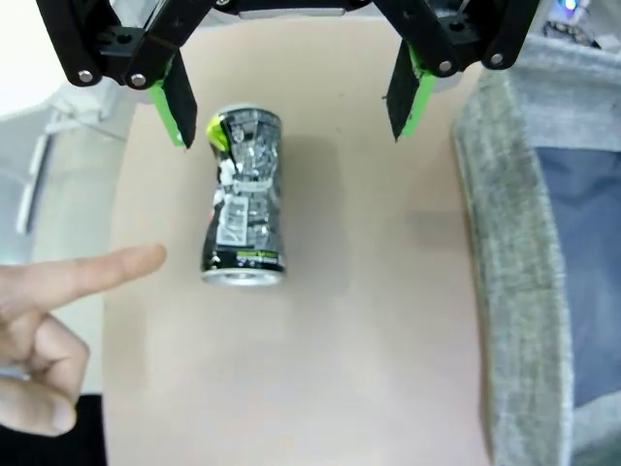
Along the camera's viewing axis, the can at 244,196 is twenty centimetres out.
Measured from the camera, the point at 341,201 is twenty-five centimetres away.
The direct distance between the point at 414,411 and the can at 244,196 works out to seventeen centimetres.
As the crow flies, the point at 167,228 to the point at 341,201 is thirteen centimetres.
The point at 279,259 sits twenty centimetres from the camera.
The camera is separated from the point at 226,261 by nineteen centimetres.
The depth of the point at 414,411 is twenty centimetres.
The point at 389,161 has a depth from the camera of twenty-five centimetres.
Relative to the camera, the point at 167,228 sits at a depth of twenty-five centimetres.
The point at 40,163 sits one hundred twenty-five centimetres from the camera.
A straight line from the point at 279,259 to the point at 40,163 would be one hundred sixty-two centimetres long.
